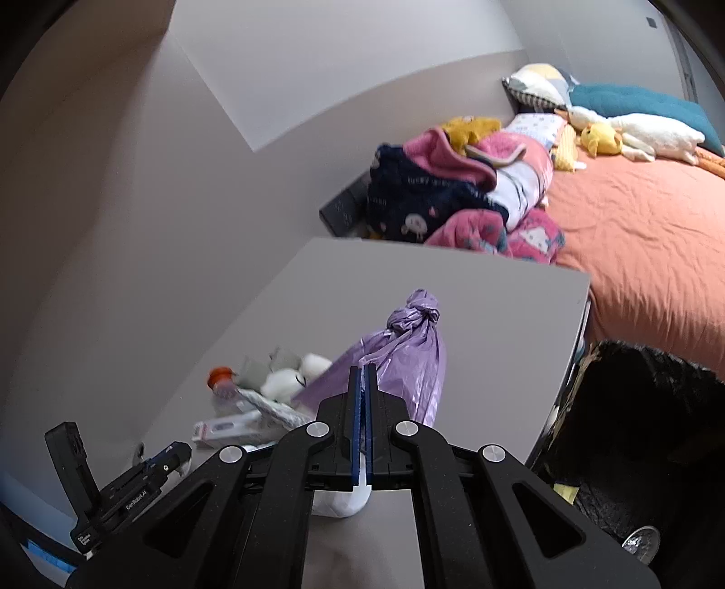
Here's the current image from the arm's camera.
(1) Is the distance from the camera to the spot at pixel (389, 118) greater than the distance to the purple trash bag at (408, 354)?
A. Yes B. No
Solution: A. Yes
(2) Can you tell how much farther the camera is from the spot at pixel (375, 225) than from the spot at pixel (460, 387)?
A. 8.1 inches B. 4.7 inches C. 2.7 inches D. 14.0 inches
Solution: D. 14.0 inches
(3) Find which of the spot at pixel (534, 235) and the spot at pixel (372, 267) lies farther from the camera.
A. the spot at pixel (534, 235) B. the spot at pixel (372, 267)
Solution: A. the spot at pixel (534, 235)
